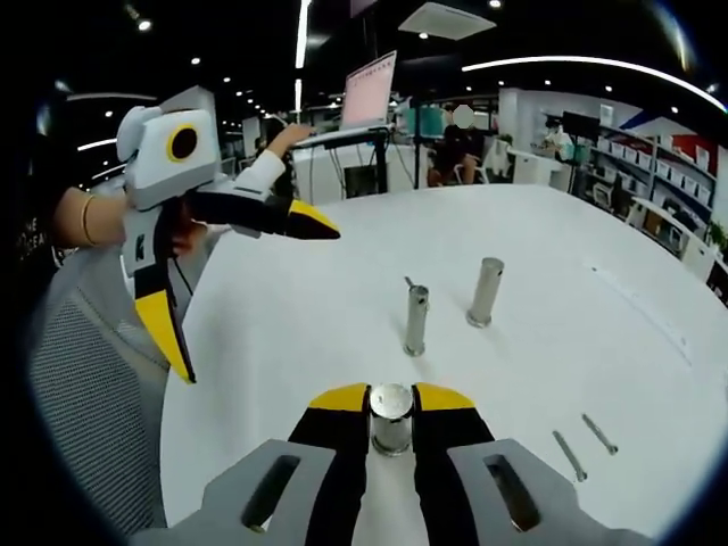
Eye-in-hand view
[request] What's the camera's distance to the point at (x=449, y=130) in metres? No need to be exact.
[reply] ~1.90 m
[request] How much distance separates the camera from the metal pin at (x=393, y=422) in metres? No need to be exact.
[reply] ~0.10 m
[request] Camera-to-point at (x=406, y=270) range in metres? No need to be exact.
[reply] ~0.29 m
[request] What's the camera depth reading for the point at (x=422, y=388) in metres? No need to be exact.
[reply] ~0.11 m
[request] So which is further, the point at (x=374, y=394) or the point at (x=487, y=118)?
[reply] the point at (x=487, y=118)
